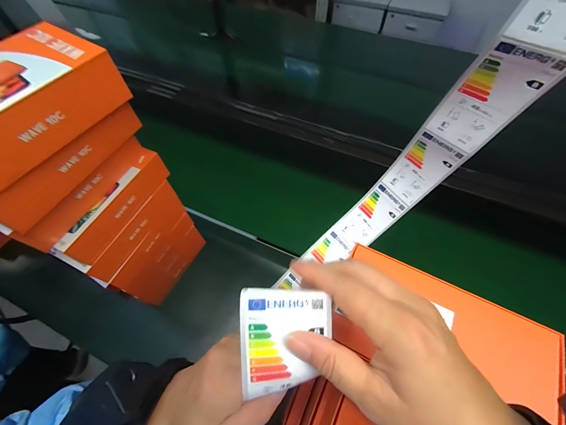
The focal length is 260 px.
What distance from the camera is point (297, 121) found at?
0.943m

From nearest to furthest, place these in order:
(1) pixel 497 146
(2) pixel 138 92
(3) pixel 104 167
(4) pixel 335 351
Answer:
(4) pixel 335 351 → (3) pixel 104 167 → (2) pixel 138 92 → (1) pixel 497 146

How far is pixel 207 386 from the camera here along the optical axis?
0.163 meters

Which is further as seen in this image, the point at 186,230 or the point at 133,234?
the point at 186,230

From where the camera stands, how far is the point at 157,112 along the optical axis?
1.047m

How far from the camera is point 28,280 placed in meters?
0.695

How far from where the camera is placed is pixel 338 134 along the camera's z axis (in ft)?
2.952

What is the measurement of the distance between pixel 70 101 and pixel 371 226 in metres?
0.375

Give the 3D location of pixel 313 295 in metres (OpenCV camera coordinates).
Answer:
(0.018, 0.049, 0.153)

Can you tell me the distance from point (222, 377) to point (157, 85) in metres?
1.072

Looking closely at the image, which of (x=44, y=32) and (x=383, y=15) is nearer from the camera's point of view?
(x=44, y=32)

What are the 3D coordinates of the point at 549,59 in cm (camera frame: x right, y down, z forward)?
(17.4, -10.0, 16.9)

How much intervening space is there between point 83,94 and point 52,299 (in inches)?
29.94

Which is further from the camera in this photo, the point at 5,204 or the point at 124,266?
the point at 124,266

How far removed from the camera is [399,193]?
1.096 feet

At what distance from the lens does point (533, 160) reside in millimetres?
1328

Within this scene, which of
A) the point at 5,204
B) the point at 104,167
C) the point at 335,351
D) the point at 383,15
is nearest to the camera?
the point at 335,351

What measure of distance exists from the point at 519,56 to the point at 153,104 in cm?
115.8

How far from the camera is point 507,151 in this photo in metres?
1.421

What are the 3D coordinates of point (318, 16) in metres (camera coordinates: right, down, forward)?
(0.253, -1.399, 1.839)

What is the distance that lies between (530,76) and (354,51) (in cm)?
217.4

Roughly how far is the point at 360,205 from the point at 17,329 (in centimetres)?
95.9

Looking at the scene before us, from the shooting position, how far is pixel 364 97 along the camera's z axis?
84.67 inches
